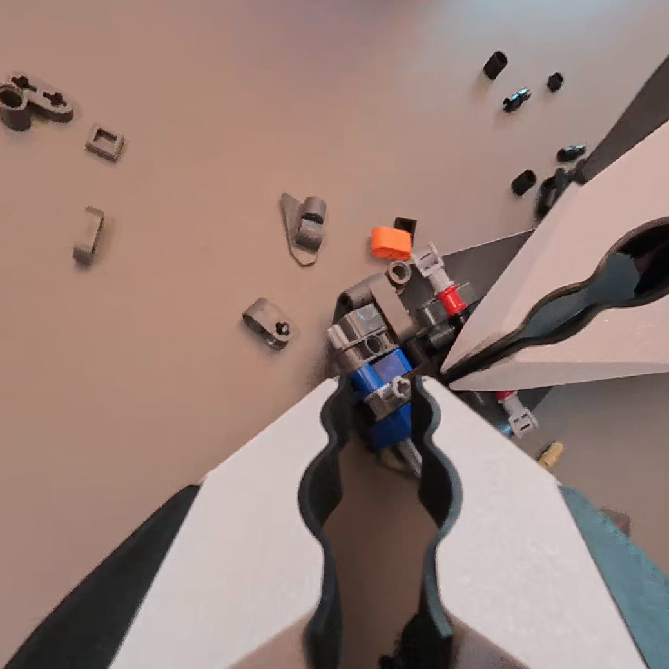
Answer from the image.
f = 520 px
Tell me the distance between point column 430, row 408 and the small grey Lego assembly at column 377, row 316. In centimetres, please.
Answer:
5.1 centimeters
Tell me the distance between point column 49, row 363 and point column 505, row 80. In centimetres, please.
Answer:
22.5 centimeters
Tell me the distance between point column 338, row 261 and point column 125, row 591. In centimetres, please.
Answer:
13.5 centimeters
Tell me the distance between point column 29, row 106 and point column 379, row 277. In centimetres, please.
Answer:
10.4 centimeters
Depth reading at point column 505, row 80? In centimetres, please.
Answer:
25.7 centimeters
Camera distance of point column 379, row 277? In centimetres, please.
Answer:
16.7 centimeters
From this vantage point, how far off is the small grey Lego assembly at column 377, row 316? In centimetres, please.
Answer:
16.1 centimeters
